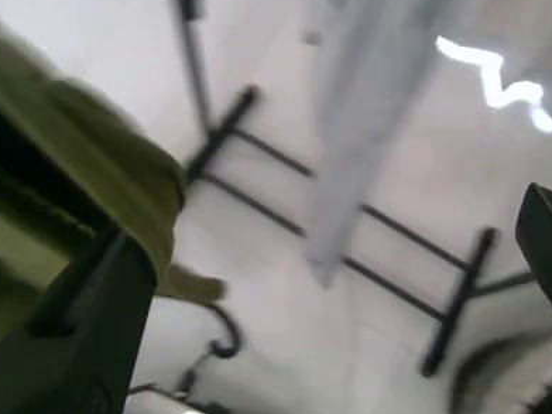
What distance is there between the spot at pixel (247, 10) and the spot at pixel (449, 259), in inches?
34.8 in

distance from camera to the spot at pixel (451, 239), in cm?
112.0 cm

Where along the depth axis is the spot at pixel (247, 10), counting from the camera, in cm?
131.1 cm

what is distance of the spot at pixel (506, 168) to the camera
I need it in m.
1.203 m

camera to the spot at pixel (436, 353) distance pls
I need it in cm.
101.2 cm

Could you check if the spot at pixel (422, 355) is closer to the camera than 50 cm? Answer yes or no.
no

